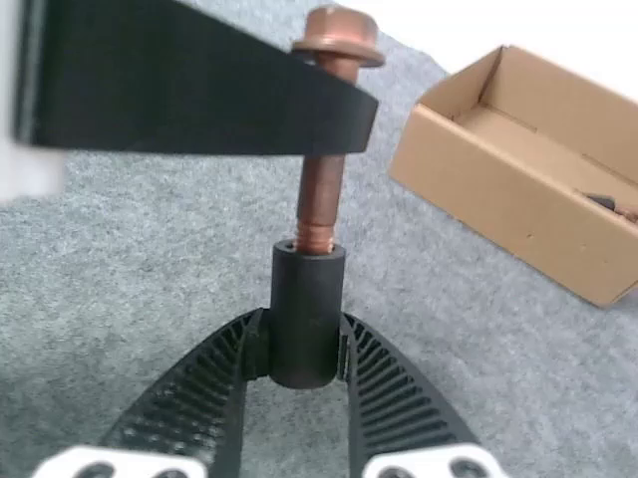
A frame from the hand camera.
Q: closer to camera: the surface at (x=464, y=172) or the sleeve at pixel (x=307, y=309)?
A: The sleeve at pixel (x=307, y=309) is nearer.
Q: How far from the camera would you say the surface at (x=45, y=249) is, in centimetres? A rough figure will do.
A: Roughly 27 centimetres.
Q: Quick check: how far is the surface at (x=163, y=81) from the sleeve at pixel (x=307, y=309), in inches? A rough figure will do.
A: Looks like 3 inches.
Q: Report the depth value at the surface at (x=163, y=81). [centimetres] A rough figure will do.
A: About 6 centimetres.
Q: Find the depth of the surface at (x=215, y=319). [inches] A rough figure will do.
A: About 10 inches.
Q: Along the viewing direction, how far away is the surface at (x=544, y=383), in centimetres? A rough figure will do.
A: It's about 27 centimetres away.
